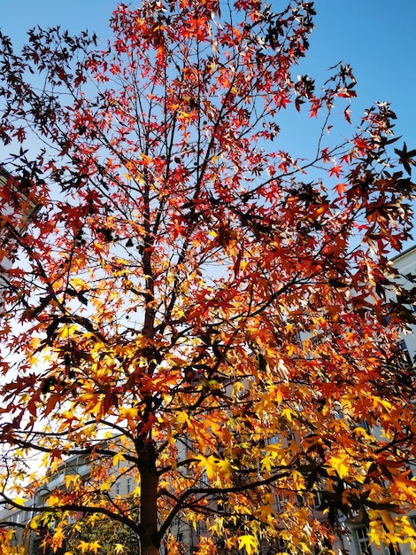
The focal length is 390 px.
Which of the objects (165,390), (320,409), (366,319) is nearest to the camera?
(165,390)

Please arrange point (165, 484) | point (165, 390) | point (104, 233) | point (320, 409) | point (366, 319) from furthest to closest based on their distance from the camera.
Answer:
point (165, 484), point (366, 319), point (104, 233), point (320, 409), point (165, 390)

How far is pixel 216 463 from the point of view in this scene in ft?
10.5

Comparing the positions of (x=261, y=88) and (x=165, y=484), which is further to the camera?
(x=165, y=484)

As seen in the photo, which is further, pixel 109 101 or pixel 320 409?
pixel 109 101

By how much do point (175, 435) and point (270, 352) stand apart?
1294 millimetres

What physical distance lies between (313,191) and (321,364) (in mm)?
1800

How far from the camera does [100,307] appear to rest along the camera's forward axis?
242 inches

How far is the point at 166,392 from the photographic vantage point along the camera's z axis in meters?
3.16

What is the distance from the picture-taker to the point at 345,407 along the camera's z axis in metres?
4.29

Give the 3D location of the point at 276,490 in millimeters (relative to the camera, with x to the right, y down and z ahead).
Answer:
(785, 2437, 4438)

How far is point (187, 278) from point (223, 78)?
10.00 feet

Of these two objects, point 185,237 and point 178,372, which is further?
point 185,237

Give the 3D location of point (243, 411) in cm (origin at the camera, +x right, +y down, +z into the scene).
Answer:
(34, 128, 371)

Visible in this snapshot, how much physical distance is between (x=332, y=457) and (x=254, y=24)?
5.09m

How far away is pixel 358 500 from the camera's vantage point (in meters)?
2.44

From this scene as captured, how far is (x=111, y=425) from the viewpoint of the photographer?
14.9ft

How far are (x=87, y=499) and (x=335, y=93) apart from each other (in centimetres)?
663

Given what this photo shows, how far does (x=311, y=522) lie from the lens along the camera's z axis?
5.66 meters

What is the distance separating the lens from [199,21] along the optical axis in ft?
16.4

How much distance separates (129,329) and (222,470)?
233cm

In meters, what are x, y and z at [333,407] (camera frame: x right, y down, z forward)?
(1.47, 1.52, 4.54)

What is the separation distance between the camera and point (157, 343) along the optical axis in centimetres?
366
